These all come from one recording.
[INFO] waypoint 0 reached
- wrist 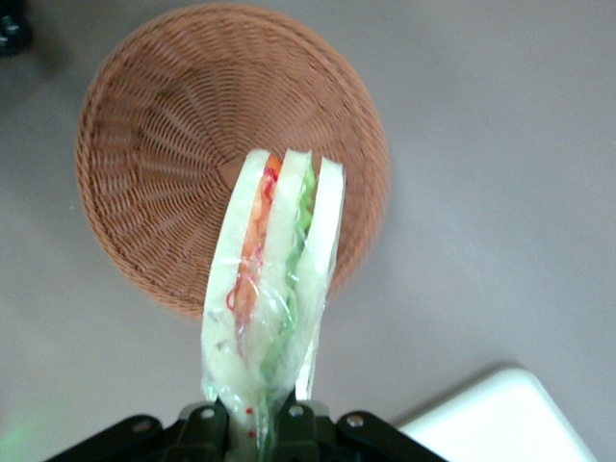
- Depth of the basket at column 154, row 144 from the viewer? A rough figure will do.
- 38cm.
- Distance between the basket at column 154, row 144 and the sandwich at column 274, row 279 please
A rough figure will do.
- 31cm.
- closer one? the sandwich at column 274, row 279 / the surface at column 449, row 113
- The sandwich at column 274, row 279.
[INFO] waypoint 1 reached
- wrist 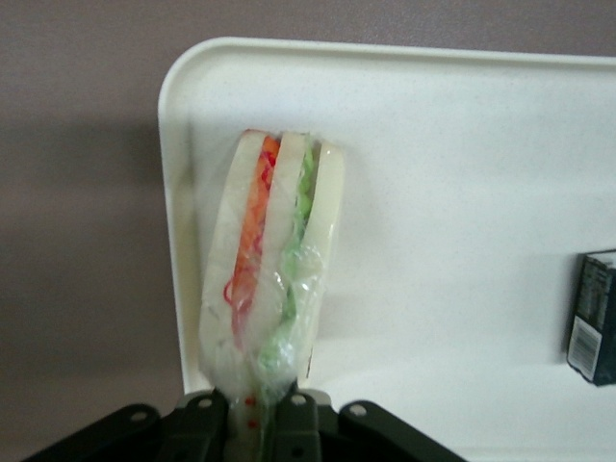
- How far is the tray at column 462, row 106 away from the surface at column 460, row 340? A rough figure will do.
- 14cm.
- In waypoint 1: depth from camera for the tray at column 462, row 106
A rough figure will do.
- 19cm.
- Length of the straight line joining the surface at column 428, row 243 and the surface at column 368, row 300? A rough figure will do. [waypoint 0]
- 9cm.
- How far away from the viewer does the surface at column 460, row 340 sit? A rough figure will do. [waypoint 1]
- 24cm.
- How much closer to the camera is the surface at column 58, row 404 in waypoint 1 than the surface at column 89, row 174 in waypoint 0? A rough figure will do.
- 11cm.
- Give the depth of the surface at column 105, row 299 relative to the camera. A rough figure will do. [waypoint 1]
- 22cm.
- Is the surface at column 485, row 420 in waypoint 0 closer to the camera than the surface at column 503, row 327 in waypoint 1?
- No.
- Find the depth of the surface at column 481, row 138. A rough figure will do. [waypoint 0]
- 37cm.
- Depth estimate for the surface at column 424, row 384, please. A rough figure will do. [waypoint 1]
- 25cm.
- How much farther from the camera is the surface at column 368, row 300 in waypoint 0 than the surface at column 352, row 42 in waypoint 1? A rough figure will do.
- 24cm.
